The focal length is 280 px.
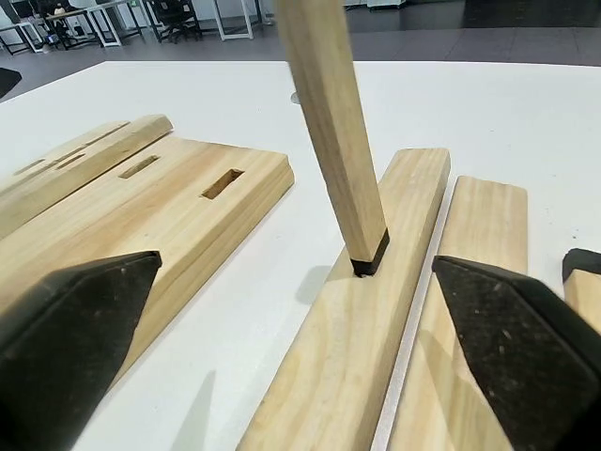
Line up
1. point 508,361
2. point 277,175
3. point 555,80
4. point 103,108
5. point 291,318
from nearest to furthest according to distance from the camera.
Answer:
point 508,361 → point 291,318 → point 277,175 → point 555,80 → point 103,108

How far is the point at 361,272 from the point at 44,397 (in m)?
0.111

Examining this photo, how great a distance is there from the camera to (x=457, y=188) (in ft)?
0.567

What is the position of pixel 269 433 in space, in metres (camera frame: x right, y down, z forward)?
(-0.010, 0.063, 0.094)

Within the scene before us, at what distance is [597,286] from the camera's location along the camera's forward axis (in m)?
0.121

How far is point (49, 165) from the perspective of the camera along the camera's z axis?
26.8 centimetres

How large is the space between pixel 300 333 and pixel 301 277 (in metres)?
0.049

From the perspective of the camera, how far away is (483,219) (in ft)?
0.499

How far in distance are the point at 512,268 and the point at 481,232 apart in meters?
0.025

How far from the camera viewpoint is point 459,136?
9.42 inches

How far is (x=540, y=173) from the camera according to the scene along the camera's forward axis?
19.0cm

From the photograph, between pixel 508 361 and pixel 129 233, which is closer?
pixel 508 361

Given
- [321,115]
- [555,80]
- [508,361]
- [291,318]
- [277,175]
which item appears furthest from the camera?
[555,80]

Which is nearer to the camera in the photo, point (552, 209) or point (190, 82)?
point (552, 209)

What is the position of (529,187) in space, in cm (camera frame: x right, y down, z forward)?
(14.7, -3.5, 18.2)

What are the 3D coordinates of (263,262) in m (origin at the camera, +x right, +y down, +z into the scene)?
(-0.022, 0.013, 0.177)

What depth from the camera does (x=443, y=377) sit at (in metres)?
0.103

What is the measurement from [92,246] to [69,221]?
4.7 cm

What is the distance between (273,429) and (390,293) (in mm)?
69

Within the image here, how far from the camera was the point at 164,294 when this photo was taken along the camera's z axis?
0.505 ft

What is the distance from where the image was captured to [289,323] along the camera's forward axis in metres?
0.144

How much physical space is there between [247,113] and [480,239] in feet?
0.982
